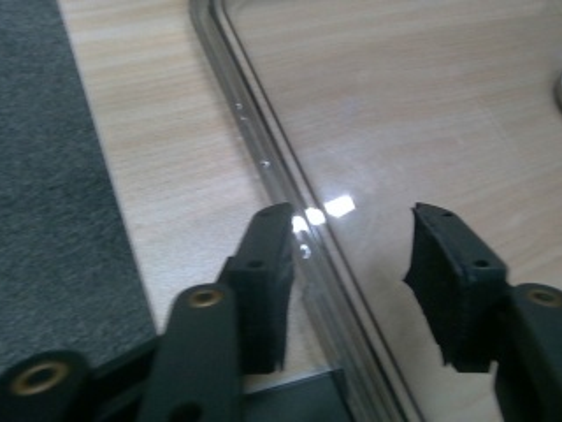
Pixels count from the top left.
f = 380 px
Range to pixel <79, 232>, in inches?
29.6 inches
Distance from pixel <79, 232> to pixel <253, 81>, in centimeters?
72.5 centimeters
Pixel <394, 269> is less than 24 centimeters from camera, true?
yes
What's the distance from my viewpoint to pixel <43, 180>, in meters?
0.783 meters
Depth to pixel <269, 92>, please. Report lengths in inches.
5.2 inches
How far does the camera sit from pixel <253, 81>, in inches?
5.2 inches
